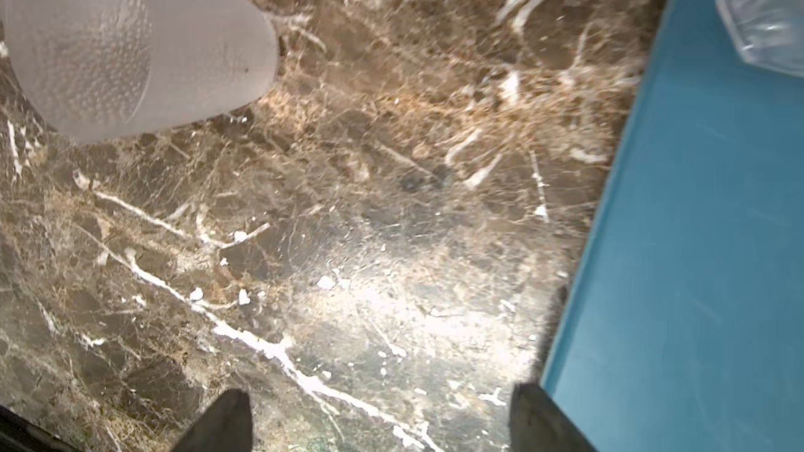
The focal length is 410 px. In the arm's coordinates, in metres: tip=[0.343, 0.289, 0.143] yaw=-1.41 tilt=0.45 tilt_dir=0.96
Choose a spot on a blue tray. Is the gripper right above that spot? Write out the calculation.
Blue tray: at (758, 365)
Going straight down, the gripper lands at: (463, 239)
Gap right in the picture ≈ 0.130 m
Gap up in the picture ≈ -0.038 m
Picture right, in the arm's axes = (cos(yaw), sin(yaw)) = (cos(-1.41), sin(-1.41)) = (0.160, -0.987)
Picture up, in the arm's axes = (-sin(yaw), cos(yaw)) = (0.987, 0.160)
Move = gap right * picture right + gap up * picture up = 0.130 * (0.160, -0.987) + (-0.038) * (0.987, 0.160) = (-0.017, -0.134) m
Target = tip + move = (0.343, 0.289) + (-0.017, -0.134) = (0.326, 0.155) m
Distance to move = sqrt((-0.017)^2 + (-0.134)^2) = 0.135 m
Lined up (within 0.02 m)? 0.135 >= 0.02, so no
